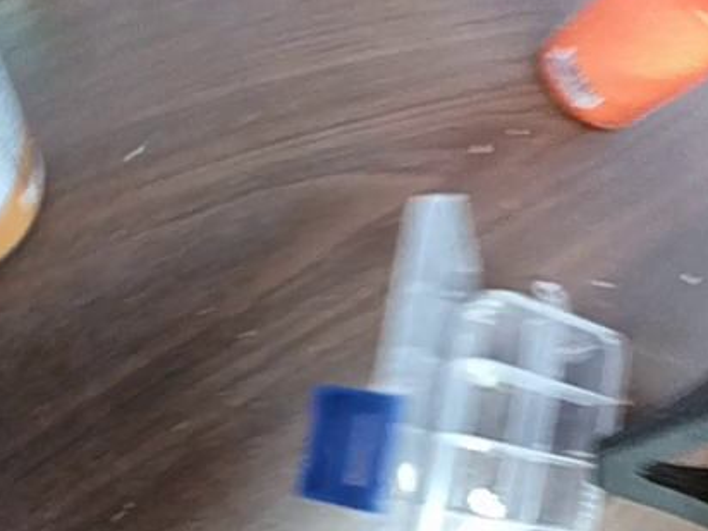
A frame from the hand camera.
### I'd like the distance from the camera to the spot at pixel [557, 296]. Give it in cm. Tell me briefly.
It's 21.9 centimetres away.

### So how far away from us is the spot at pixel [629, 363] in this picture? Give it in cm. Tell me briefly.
Roughly 22.4 centimetres from the viewpoint.

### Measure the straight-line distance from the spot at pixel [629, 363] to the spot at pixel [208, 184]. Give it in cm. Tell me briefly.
Somewhere around 18.2 centimetres.

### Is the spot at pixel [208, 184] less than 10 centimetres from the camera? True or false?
false

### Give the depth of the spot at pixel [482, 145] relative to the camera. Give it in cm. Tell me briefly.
22.6 centimetres, roughly.

